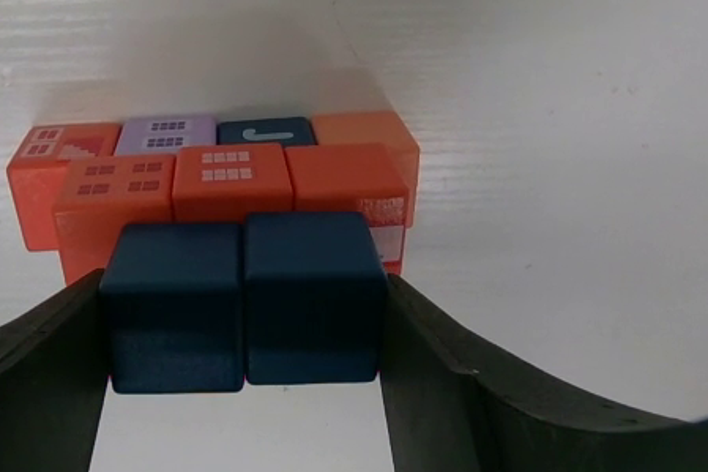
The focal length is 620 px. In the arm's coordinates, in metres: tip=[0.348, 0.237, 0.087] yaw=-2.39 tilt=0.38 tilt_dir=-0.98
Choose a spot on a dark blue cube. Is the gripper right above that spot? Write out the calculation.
Dark blue cube: pixel (289, 131)
Spot straight below the gripper: (245, 286)
Gap right in the image: about 0.015 m
Gap up in the image: about 0.016 m
Image right, in the arm's axes = (cos(yaw), sin(yaw)) = (cos(-2.39), sin(-2.39)) = (-0.731, -0.683)
Image up, in the arm's axes = (-sin(yaw), cos(yaw)) = (0.683, -0.731)
Move = gap right * image right + gap up * image up = 0.015 * (-0.731, -0.683) + 0.016 * (0.683, -0.731) = (0.000, -0.022) m
Target = tip + move = (0.348, 0.237) + (0.000, -0.022) = (0.348, 0.215) m
Distance to move = sqrt(0.000^2 + (-0.022)^2) = 0.022 m
Lined up (within 0.02 m)? 0.022 >= 0.02, so no
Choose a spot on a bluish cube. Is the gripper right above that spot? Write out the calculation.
Bluish cube: pixel (169, 289)
Spot straight below the gripper: (245, 286)
Gap right in the image: about -0.016 m
Gap up in the image: about 0.011 m
Image right, in the arm's axes = (cos(yaw), sin(yaw)) = (cos(-2.39), sin(-2.39)) = (-0.731, -0.683)
Image up, in the arm's axes = (-sin(yaw), cos(yaw)) = (0.683, -0.731)
Move = gap right * image right + gap up * image up = -0.016 * (-0.731, -0.683) + 0.011 * (0.683, -0.731) = (0.019, 0.003) m
Target = tip + move = (0.348, 0.237) + (0.019, 0.003) = (0.367, 0.240) m
Distance to move = sqrt(0.019^2 + 0.003^2) = 0.019 m
Lined up (within 0.02 m)? 0.019 < 0.02, so yes
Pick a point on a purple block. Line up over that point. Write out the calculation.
Purple block: pixel (152, 133)
Spot straight below the gripper: (245, 286)
Gap right in the image: about -0.027 m
Gap up in the image: about 0.017 m
Image right, in the arm's axes = (cos(yaw), sin(yaw)) = (cos(-2.39), sin(-2.39)) = (-0.731, -0.683)
Image up, in the arm's axes = (-sin(yaw), cos(yaw)) = (0.683, -0.731)
Move = gap right * image right + gap up * image up = -0.027 * (-0.731, -0.683) + 0.017 * (0.683, -0.731) = (0.031, 0.006) m
Target = tip + move = (0.348, 0.237) + (0.031, 0.006) = (0.379, 0.243) m
Distance to move = sqrt(0.031^2 + 0.006^2) = 0.032 m
Lined up already (within 0.02 m)? 0.032 >= 0.02, so no
